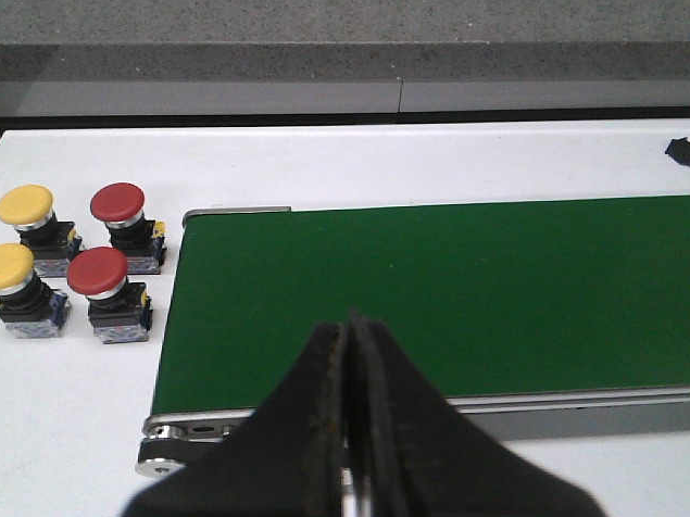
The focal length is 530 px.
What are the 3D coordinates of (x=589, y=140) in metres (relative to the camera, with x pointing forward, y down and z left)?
(0.552, -0.123, -0.254)

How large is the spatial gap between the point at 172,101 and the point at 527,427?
444 millimetres

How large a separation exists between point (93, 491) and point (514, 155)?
0.456 m

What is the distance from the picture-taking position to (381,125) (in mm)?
567

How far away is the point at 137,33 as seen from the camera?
49.3 centimetres

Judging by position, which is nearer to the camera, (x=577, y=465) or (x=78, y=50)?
(x=577, y=465)

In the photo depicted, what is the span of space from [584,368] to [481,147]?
29.0 cm

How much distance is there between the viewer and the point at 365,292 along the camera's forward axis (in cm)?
35.1

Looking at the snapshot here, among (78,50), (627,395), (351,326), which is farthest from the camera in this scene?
(78,50)

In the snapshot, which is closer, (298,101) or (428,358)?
(428,358)

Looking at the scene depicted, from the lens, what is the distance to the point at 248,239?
1.239ft

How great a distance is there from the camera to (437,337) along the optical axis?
1.085 feet

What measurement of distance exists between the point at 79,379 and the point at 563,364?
1.062ft

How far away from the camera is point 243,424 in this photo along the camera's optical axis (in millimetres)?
74

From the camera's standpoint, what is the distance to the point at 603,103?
564 millimetres

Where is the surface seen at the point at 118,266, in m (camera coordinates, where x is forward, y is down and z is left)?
(0.354, 0.005, 0.149)

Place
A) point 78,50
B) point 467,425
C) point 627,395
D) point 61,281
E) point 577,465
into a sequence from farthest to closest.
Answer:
point 78,50
point 61,281
point 577,465
point 627,395
point 467,425

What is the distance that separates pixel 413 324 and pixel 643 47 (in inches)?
14.82

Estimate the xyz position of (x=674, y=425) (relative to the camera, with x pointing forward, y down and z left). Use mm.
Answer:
(358, 109, -216)

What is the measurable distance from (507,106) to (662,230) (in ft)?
0.769

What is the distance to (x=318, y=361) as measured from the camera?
0.310 feet

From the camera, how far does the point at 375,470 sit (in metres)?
0.077

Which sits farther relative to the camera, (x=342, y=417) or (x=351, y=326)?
(x=351, y=326)
